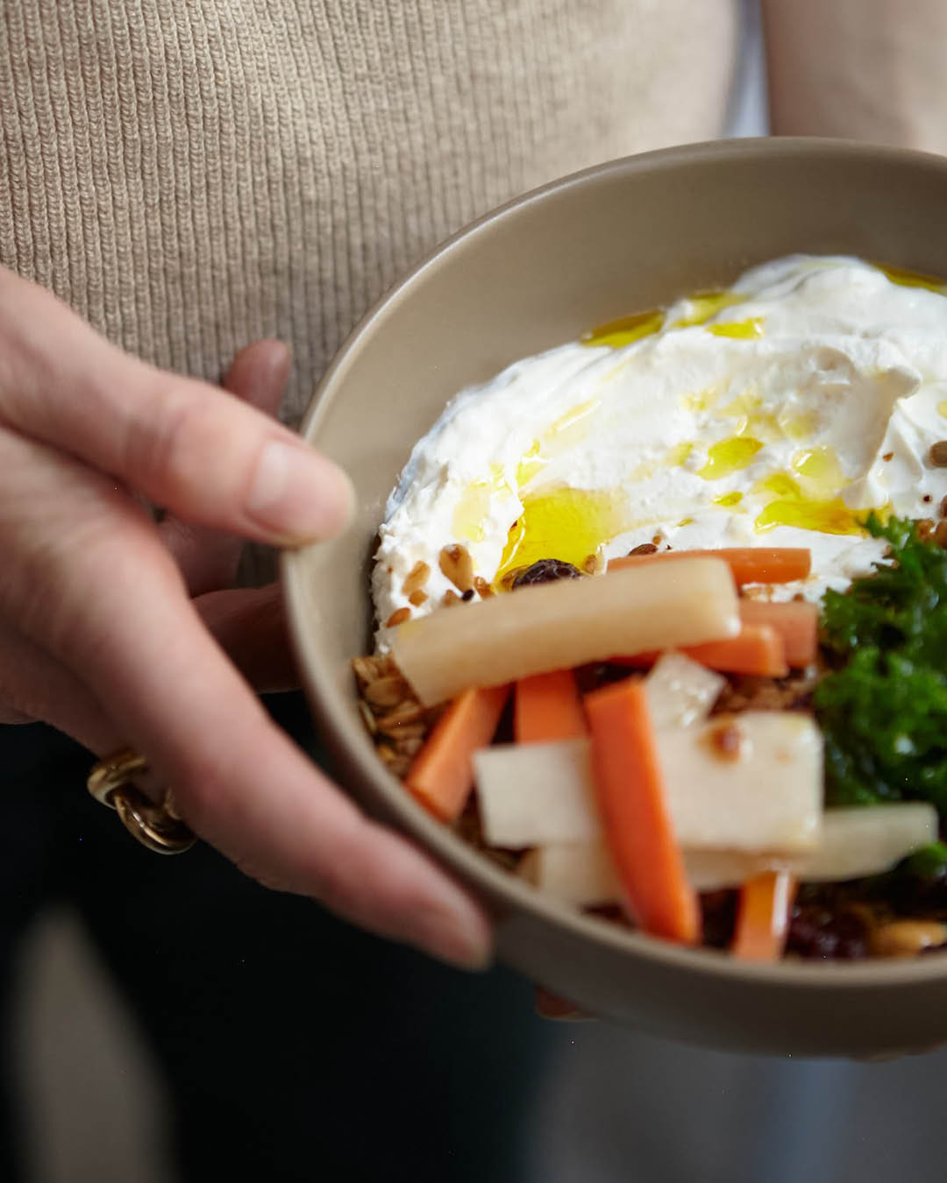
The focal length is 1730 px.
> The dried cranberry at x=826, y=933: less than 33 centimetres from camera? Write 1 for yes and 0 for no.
1
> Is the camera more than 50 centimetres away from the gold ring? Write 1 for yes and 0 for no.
0
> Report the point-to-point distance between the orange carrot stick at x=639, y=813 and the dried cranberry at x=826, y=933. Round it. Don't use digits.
three centimetres
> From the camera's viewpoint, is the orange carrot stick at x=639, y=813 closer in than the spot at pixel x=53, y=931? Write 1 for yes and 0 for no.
1
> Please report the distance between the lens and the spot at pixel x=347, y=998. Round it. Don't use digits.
thirty-one centimetres
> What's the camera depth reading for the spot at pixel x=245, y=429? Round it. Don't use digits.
twenty-five centimetres
